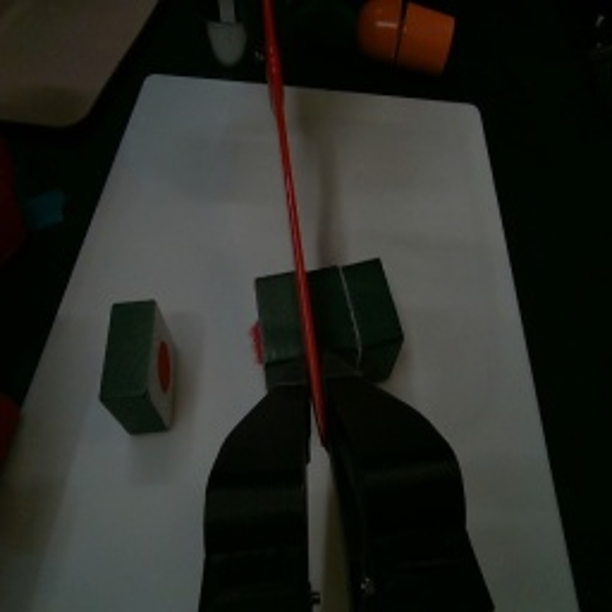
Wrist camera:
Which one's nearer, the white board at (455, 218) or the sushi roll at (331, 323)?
The sushi roll is closer.
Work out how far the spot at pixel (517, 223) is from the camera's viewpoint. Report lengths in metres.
That's 0.213 metres.
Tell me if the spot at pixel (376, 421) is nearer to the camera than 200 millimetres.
Yes.
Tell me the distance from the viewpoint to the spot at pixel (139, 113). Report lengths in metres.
Roughly 0.253 metres.
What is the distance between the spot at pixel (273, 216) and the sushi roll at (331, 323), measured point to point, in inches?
Just about 3.3 inches.
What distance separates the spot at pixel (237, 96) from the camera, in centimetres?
The spot at pixel (237, 96) sits about 25.9 centimetres away.
